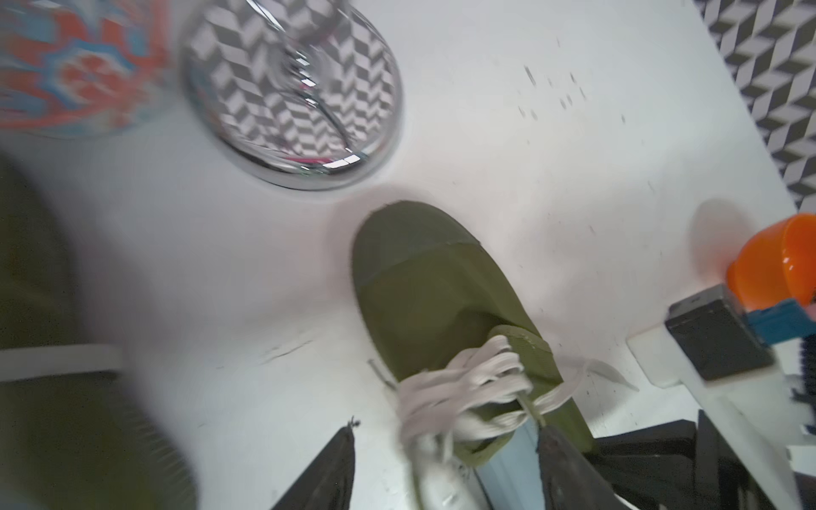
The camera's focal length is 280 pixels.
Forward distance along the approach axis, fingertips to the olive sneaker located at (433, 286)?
The olive sneaker located at (433, 286): 95 millimetres.
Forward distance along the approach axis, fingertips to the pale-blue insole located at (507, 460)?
The pale-blue insole located at (507, 460): 61 millimetres.
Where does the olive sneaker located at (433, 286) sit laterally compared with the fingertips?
5 millimetres to the right, more or less.
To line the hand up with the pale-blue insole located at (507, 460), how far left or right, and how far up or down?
About 58 millimetres to the right and 117 millimetres down.
